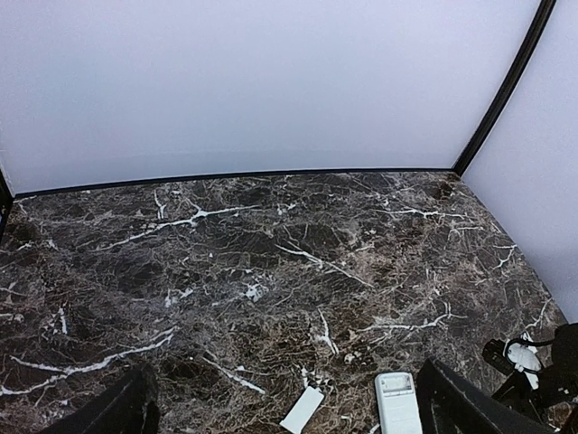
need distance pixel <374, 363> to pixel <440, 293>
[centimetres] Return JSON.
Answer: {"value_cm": 20.2}
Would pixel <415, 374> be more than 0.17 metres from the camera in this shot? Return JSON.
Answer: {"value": true}
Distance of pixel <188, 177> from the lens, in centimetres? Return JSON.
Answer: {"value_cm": 55.3}
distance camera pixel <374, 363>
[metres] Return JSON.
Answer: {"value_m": 0.378}
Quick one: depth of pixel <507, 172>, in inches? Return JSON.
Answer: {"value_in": 28.9}
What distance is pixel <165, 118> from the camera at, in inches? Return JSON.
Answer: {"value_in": 18.8}
